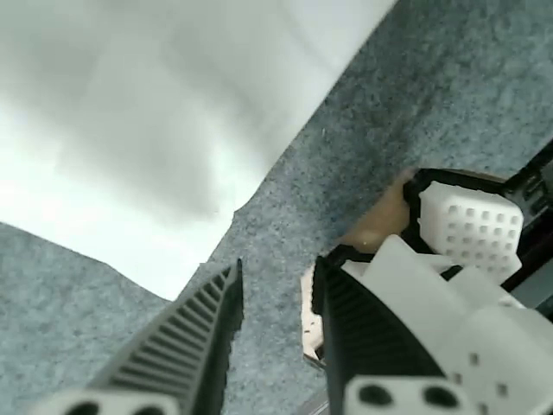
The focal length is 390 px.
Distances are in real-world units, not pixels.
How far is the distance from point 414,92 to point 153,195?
0.362 ft

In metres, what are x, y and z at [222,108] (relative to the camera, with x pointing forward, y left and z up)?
(0.132, 0.018, 0.034)

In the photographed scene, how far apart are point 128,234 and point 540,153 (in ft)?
0.667

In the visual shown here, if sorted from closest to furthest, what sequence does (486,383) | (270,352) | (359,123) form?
(486,383) → (359,123) → (270,352)

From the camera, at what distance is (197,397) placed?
7.5 centimetres

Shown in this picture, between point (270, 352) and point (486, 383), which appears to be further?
point (270, 352)

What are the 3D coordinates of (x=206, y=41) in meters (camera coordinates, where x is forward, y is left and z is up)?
(0.121, 0.021, 0.052)

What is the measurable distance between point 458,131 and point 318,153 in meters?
0.070

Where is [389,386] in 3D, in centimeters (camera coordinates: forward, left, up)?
(7.5, -2.2, -3.4)

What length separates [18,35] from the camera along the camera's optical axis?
105 millimetres

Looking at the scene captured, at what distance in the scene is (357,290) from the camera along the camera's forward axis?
111mm

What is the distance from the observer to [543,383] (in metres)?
0.098

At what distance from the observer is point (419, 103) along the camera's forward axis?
0.532 feet

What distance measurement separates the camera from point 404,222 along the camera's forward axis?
20.2 centimetres

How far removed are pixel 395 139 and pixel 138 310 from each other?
13.1cm

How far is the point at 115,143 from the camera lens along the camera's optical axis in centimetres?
12.7

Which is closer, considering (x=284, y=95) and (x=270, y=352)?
(x=284, y=95)

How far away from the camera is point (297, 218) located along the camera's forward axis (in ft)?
0.547

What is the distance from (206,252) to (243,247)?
0.66 inches

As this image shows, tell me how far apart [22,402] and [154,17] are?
17.0 centimetres

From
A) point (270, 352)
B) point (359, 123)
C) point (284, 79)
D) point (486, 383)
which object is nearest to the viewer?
point (486, 383)

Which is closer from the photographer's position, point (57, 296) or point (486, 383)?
point (486, 383)

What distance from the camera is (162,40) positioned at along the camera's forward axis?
11.7 centimetres
